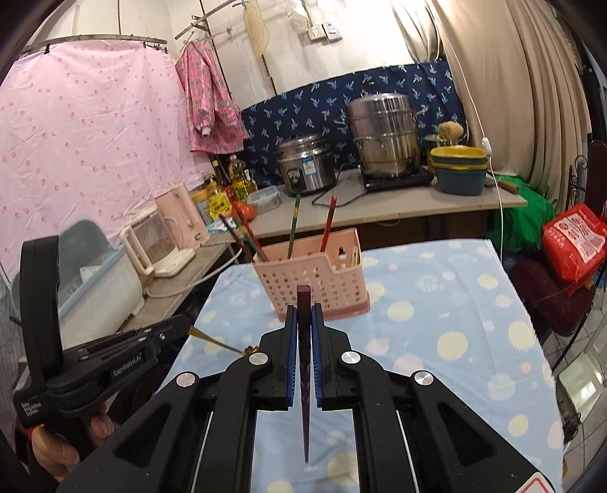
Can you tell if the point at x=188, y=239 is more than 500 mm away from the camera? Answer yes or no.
Yes.
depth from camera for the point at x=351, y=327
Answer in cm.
Approx. 40.3 cm.
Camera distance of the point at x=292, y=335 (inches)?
Approx. 3.7 in.
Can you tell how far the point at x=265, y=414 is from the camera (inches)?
Approx. 11.6 in.
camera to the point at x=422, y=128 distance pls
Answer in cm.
Approx. 92.9 cm.
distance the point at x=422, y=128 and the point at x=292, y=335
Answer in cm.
Approx. 121.0 cm.
